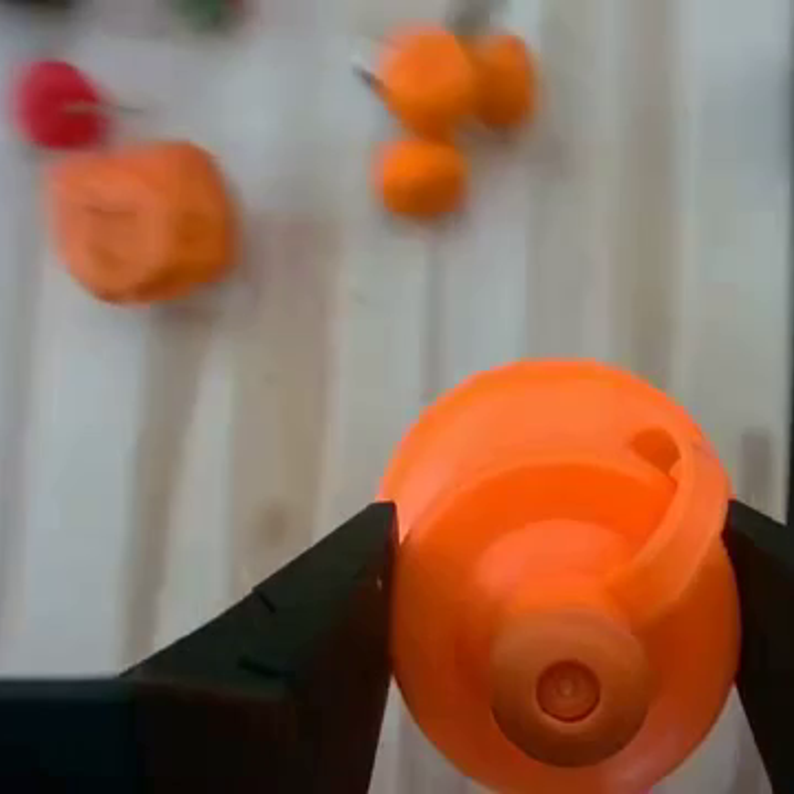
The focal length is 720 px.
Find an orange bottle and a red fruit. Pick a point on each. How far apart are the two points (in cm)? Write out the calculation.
Orange bottle: pixel (565, 607), depth ~ 7.8 cm
Red fruit: pixel (60, 109), depth ~ 31.0 cm
Gap across the image ~ 25.0 cm
Depth gap = 31.0 - 7.8 = 23.2 cm
Straight-line distance = sqrt(gap across the image**2 + depth gap**2) = sqrt(25.0**2 + 23.2**2) = 34.1 cm
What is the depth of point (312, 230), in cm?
34.7
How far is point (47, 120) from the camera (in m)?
0.310
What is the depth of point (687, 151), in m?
0.368
